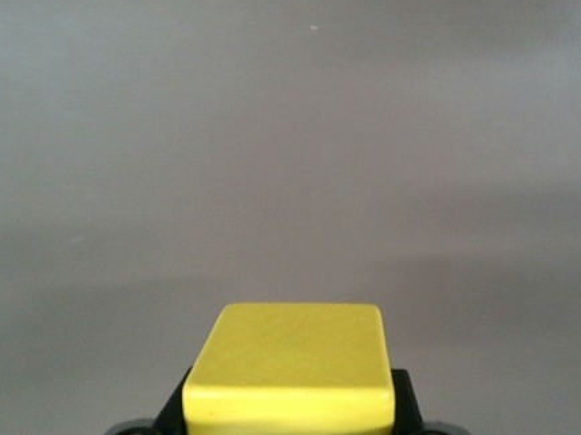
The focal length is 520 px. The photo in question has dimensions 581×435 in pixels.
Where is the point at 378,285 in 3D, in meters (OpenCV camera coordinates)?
(0.061, 0.047, 0.354)

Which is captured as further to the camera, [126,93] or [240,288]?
[240,288]

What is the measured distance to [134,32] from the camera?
32.9 cm

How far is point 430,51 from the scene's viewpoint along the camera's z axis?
1.058 ft

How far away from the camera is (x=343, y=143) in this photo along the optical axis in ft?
1.105

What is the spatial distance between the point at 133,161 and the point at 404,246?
188 millimetres

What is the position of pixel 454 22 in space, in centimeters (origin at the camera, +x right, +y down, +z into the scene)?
(10.4, -12.4, 31.8)

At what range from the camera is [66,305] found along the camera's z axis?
1.205 feet

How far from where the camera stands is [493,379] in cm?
36.4

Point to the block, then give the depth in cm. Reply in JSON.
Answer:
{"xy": [289, 415], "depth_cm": 12.3}

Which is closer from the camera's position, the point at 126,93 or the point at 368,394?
the point at 368,394

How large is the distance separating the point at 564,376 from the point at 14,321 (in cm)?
39.1

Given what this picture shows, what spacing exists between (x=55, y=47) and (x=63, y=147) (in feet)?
0.205

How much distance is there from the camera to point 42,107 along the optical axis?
34.1 cm

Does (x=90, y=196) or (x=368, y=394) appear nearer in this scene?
(x=368, y=394)

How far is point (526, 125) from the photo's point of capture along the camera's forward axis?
1.077 feet

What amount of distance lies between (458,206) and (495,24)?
0.392 feet

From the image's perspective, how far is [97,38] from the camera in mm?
331
